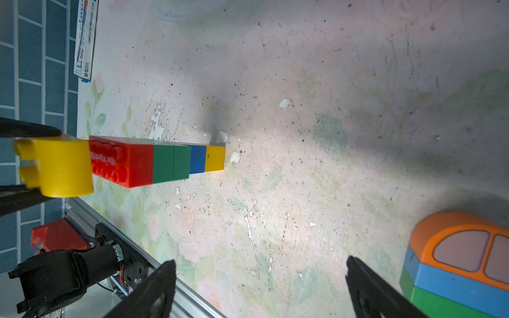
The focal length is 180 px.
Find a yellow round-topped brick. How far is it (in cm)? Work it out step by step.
Location: (60, 165)
Endpoints: (50, 137), (57, 197)
Span in the image = √((57 - 50)² + (197 - 137)²) = 60 px
Physical span ≈ 3.4 cm
Distance = focal length × physical span / span in the image = 180 × 3.4 / 60 = 10.2 cm
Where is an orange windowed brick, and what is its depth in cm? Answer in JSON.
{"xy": [463, 242], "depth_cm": 12.8}
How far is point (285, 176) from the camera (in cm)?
21.9
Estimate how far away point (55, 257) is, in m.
0.305
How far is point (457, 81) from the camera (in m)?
0.147
